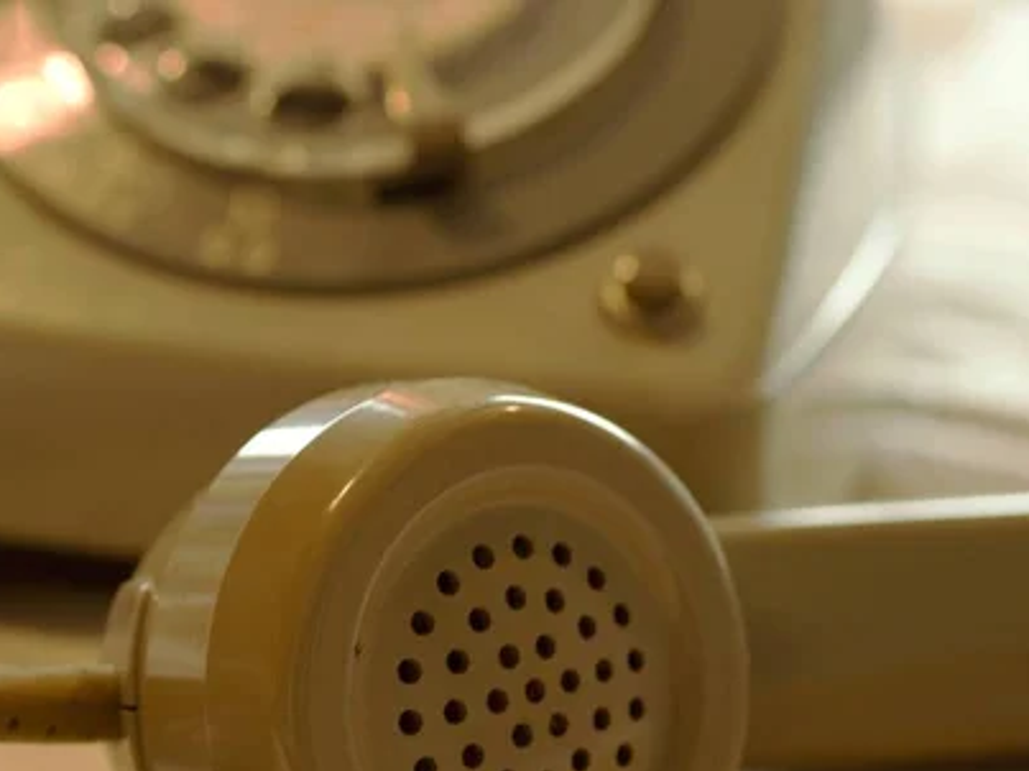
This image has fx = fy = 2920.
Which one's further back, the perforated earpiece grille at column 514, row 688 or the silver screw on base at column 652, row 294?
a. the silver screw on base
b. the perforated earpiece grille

a

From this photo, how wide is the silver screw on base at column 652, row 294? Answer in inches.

0.5 inches

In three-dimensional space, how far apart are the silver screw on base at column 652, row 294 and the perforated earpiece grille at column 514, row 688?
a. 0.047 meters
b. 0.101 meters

b

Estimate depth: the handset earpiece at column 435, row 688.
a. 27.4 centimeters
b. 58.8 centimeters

a

